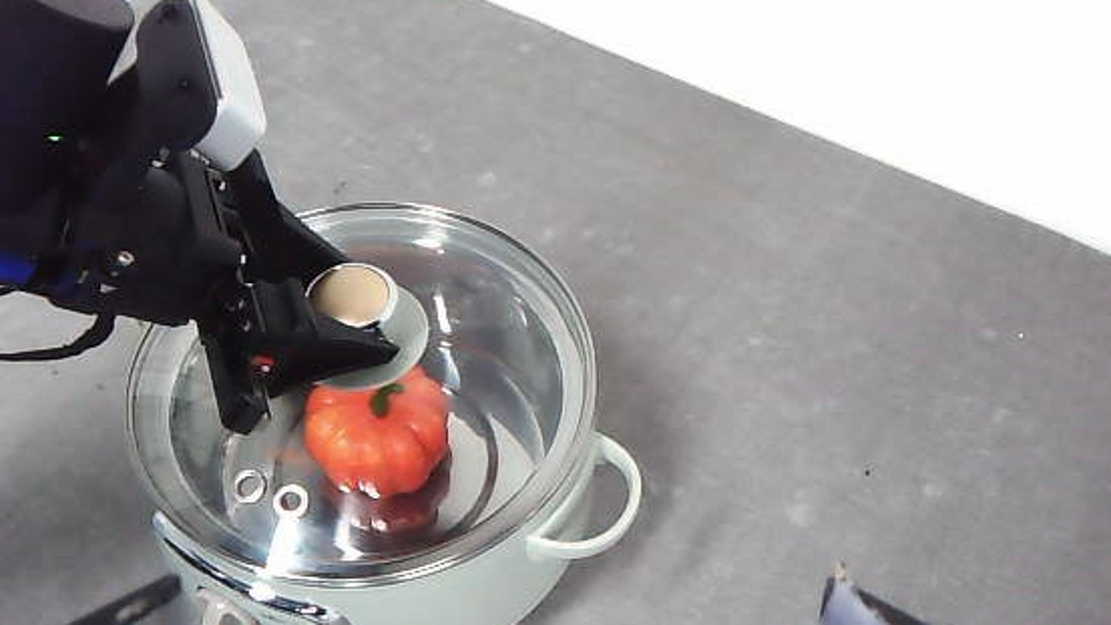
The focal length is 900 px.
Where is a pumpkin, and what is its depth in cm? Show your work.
Location: (376, 433)
Opposite edges: (309, 456), (448, 424)
Size in the image = √((448 - 309)² + (456 - 424)²) = 143 px
Real size ≈ 8.0 cm
Depth = focal length × real size / size in the image = 900 × 8.0 / 143 = 50.3 cm
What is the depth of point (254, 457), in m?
0.54
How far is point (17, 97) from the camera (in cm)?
28.4
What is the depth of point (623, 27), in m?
0.82
